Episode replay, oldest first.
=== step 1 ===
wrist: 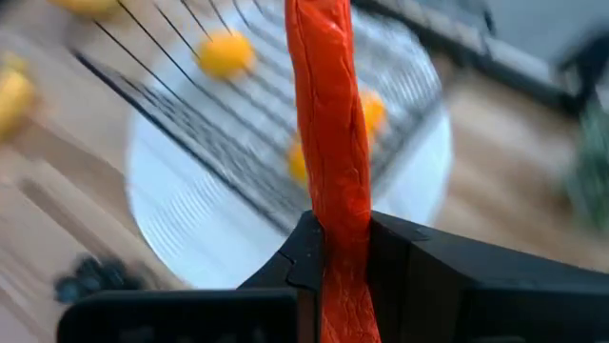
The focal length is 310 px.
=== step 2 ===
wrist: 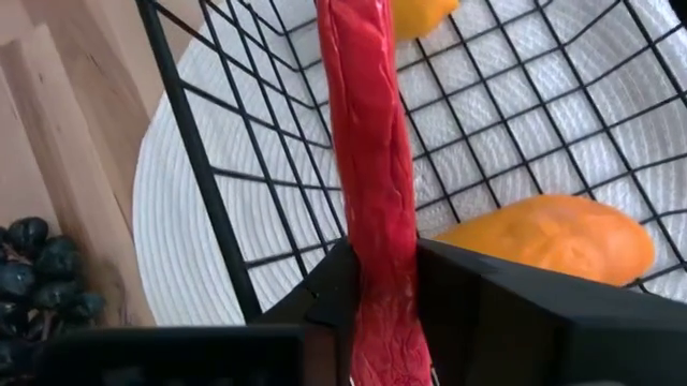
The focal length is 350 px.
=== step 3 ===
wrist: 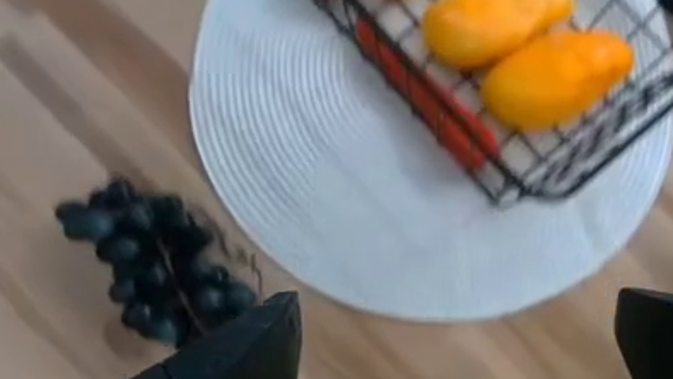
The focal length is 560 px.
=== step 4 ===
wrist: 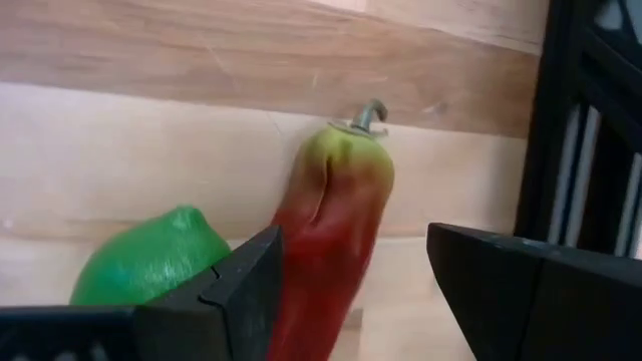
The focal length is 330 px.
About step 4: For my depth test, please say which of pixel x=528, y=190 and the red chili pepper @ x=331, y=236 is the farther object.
Pixel x=528, y=190.

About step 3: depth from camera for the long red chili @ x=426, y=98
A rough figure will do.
388 mm.

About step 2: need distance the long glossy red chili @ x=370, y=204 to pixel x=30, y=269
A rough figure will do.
221 mm.

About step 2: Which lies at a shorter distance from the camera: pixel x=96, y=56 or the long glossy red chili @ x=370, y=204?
The long glossy red chili @ x=370, y=204.

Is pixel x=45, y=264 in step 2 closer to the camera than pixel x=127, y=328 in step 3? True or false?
True.

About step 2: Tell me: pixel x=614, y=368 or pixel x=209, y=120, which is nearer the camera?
Pixel x=614, y=368.

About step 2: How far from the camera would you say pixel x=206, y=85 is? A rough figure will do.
233 mm.

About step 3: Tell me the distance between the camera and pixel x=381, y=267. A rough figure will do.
369 mm.

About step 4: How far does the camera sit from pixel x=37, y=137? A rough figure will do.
95 mm.

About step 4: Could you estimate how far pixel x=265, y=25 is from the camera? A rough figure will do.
110 mm.

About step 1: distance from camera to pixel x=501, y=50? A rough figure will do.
341 mm.

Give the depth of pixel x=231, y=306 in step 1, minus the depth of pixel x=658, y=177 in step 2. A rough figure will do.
-160 mm.

